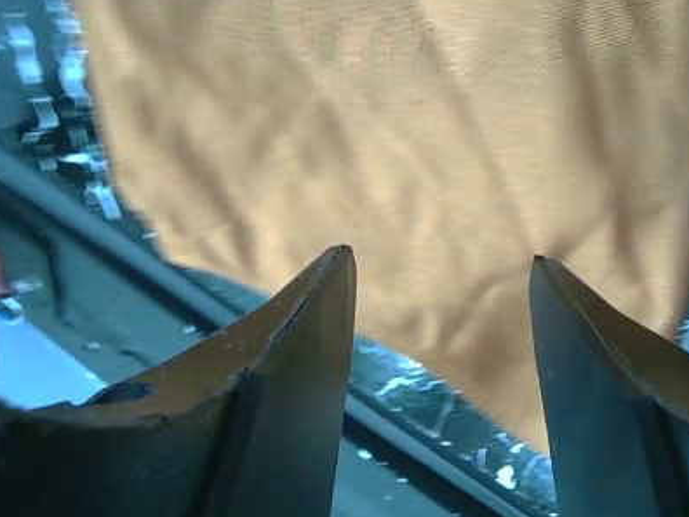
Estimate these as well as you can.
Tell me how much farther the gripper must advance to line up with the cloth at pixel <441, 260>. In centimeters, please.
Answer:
About 4.7 centimeters
